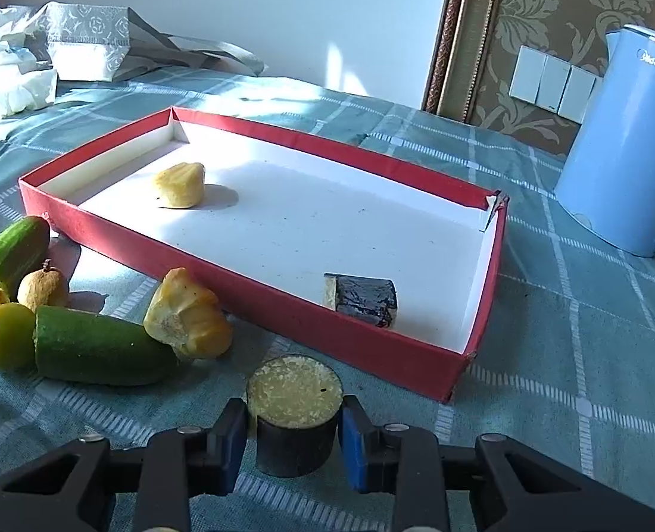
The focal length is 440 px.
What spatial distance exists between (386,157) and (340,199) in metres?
0.052

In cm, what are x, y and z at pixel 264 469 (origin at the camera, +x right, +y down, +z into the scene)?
(-2.2, 7.3, 14.8)

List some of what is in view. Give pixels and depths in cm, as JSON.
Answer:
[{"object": "blue kettle", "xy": [645, 144], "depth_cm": 35.8}, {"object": "dark eggplant stub", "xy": [295, 416], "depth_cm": 12.6}, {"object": "dark eggplant chunk", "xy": [362, 293], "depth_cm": 21.5}]

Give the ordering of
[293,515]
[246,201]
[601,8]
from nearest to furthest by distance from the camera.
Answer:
1. [293,515]
2. [246,201]
3. [601,8]

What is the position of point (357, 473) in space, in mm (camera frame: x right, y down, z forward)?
(7, 46, 93)

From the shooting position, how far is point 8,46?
1.526ft

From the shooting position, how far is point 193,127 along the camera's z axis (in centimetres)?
40.3

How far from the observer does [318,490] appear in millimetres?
166

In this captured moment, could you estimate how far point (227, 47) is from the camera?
0.616 metres

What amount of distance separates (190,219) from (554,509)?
0.287 m

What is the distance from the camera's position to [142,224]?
28.9 cm

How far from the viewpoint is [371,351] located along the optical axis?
0.207 metres

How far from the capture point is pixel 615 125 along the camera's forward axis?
0.380m

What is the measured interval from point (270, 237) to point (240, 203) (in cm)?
4.8

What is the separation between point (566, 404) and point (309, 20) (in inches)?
29.98

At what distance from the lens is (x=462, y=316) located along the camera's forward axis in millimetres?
263

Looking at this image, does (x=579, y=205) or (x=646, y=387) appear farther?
(x=579, y=205)

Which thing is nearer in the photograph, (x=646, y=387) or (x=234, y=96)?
(x=646, y=387)
